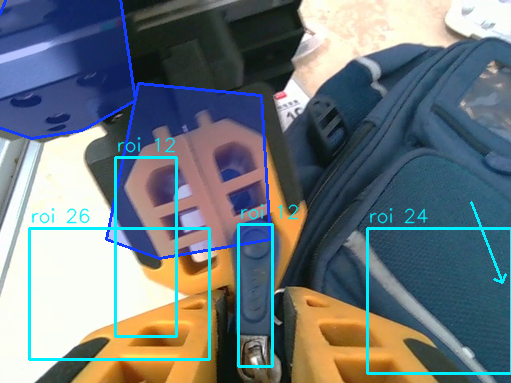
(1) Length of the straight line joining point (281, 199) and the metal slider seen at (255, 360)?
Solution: 0.044 meters
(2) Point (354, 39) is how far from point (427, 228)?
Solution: 0.294 meters
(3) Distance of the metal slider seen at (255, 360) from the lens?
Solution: 0.082 meters
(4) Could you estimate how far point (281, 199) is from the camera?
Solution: 0.093 meters
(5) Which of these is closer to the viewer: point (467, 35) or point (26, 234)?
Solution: point (26, 234)
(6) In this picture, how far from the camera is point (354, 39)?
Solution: 0.364 meters
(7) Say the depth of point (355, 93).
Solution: 0.227 meters
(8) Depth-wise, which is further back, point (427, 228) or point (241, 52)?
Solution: point (427, 228)
